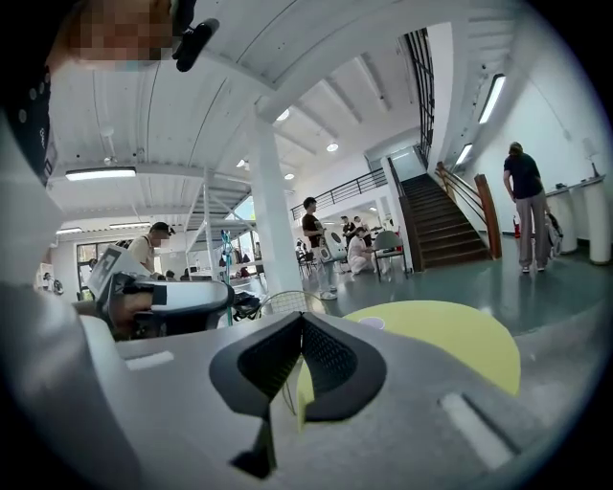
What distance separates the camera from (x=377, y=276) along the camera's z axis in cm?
244.2

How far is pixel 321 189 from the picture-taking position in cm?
747.9

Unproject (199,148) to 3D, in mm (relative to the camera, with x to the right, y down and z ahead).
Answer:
(-1604, -1419, 1684)

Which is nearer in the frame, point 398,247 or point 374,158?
point 398,247

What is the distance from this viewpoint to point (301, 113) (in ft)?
14.240

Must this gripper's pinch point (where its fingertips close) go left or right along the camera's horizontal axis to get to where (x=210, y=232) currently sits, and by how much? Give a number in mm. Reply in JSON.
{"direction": "left", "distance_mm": 732}

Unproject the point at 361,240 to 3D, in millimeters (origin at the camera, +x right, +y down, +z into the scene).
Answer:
(1192, -41, 3009)

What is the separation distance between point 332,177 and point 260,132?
6457 millimetres

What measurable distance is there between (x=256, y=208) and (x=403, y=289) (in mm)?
1965

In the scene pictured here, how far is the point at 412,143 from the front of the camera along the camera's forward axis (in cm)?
519.9

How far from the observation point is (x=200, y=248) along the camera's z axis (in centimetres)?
212.9

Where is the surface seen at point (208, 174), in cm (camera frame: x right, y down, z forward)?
(-88.3, -61.6, 110.5)

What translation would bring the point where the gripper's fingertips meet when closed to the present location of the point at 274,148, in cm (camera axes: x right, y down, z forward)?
(-33.1, -105.9, 127.9)

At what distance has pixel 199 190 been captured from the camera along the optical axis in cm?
119.6

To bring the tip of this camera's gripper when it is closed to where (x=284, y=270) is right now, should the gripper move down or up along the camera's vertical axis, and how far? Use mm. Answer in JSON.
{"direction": "down", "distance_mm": 182}

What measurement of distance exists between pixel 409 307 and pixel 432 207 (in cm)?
375.4

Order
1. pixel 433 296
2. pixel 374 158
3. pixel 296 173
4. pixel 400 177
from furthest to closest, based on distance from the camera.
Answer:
pixel 296 173 > pixel 374 158 > pixel 400 177 > pixel 433 296

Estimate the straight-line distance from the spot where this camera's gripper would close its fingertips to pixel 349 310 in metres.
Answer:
1.652

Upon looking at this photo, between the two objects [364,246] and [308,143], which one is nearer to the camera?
[364,246]

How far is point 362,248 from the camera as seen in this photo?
2.921m

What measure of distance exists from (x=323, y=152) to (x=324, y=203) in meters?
2.779

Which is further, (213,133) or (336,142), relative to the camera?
(336,142)

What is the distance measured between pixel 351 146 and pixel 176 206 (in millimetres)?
7356

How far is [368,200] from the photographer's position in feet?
19.219

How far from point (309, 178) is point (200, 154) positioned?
6817mm

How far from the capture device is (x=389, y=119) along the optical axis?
15.152ft

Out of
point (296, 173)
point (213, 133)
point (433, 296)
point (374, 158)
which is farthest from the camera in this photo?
point (296, 173)
